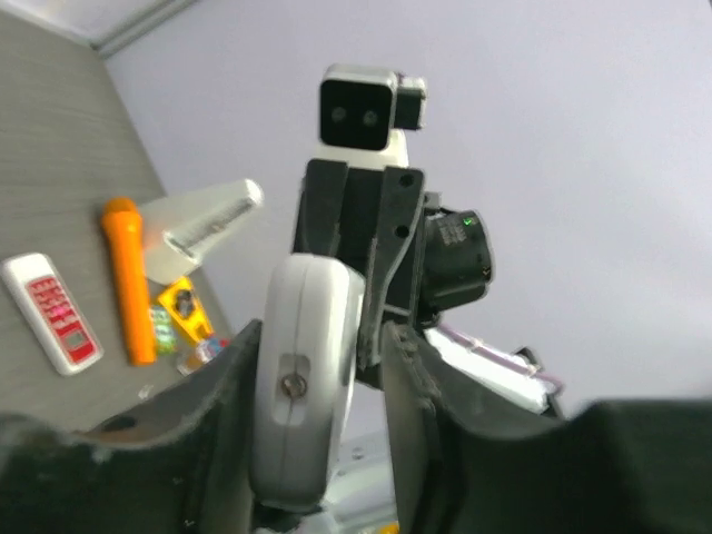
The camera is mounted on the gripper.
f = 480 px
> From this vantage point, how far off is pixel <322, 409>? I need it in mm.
112 millimeters
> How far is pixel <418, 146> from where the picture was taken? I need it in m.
0.826 meters
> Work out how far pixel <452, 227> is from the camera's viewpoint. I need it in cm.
33.7 centimeters
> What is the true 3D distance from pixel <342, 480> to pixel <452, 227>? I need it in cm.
36.2 centimeters
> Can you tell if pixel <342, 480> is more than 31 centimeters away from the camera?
Yes
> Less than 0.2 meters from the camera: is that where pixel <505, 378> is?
No
